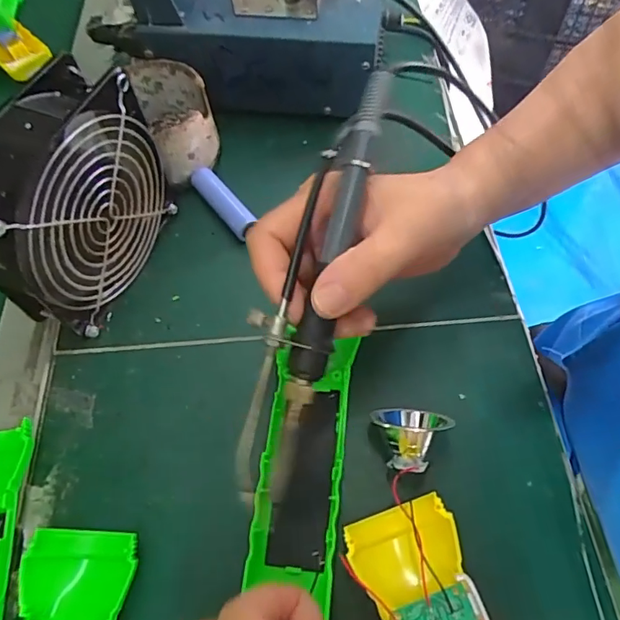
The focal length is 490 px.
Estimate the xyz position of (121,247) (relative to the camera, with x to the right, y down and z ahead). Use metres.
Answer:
(-0.118, -0.039, 0.305)

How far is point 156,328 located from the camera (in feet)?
1.03

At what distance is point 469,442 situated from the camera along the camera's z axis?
27.9 cm

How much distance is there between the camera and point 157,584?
0.24 m

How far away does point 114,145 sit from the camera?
0.881ft

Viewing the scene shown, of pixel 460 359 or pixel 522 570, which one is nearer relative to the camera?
pixel 522 570

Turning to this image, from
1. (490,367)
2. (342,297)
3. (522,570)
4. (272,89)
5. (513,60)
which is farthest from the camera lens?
(513,60)

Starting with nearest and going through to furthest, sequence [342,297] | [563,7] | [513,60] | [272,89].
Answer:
[342,297] → [272,89] → [563,7] → [513,60]

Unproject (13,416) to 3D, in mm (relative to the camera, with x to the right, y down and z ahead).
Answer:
(-176, 63, 289)

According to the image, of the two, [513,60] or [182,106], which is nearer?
[182,106]

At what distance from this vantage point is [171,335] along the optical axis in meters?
0.31

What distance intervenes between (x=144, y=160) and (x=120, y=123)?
0.103 feet

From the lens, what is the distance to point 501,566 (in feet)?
0.83

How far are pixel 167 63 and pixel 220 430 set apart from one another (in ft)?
0.88

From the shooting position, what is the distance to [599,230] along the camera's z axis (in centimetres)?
69.3

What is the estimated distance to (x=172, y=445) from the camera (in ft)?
0.90

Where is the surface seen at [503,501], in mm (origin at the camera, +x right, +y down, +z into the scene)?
(105, 104, 265)

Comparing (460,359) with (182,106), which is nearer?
(460,359)

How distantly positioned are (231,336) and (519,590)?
0.690 feet

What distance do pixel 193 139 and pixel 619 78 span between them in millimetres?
264

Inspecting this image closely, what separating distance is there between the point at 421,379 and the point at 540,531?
10.0 centimetres

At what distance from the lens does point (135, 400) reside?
29.2 cm

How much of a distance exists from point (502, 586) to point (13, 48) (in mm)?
559
